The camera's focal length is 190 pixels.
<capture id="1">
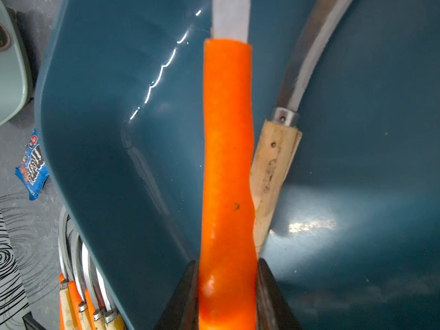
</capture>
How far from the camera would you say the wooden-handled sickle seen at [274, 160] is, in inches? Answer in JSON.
{"value_in": 4.2}
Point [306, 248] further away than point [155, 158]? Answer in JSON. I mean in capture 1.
{"value": false}
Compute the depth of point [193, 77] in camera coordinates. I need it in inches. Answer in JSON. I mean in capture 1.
{"value_in": 5.7}
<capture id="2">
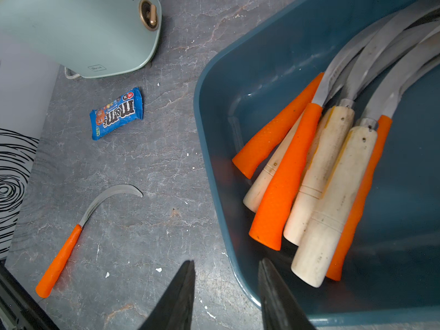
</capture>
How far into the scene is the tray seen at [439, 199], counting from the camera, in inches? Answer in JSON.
{"value_in": 6.3}
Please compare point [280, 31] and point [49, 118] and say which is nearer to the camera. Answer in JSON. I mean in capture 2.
{"value": "point [280, 31]"}
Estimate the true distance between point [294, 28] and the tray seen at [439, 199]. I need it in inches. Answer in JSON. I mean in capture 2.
{"value_in": 8.0}
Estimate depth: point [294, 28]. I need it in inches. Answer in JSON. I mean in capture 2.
{"value_in": 7.4}
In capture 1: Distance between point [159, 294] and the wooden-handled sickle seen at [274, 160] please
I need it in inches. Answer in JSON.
{"value_in": 5.3}
